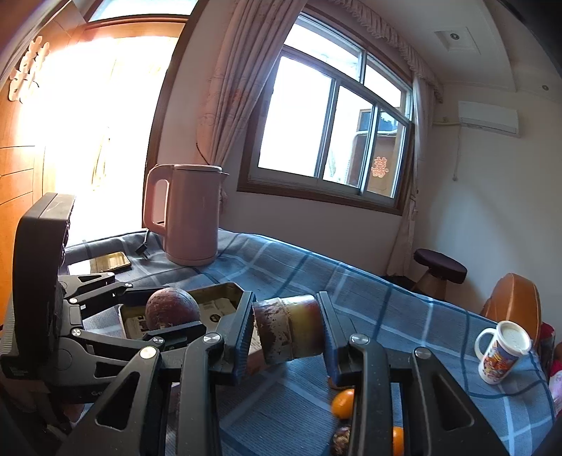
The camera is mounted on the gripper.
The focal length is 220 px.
Which one's nearer, the spot at pixel (156, 90) or the spot at pixel (377, 124)?
the spot at pixel (156, 90)

Distance, the spot at pixel (283, 230) to the spot at pixel (156, 90)? A rough figure will do.
approximately 4 feet

How far from the camera would you say the spot at pixel (385, 254) is? A rough figure will do.
approximately 7 feet

Guess how far the spot at pixel (253, 228) is from the lens. A rough figure will do.
approximately 4 feet

I want the one farther from the camera, the spot at pixel (283, 230) or the spot at pixel (324, 413).
the spot at pixel (283, 230)

How far into the scene is the spot at pixel (410, 135), counting from the camera? A rough figure will do.
approximately 6 feet

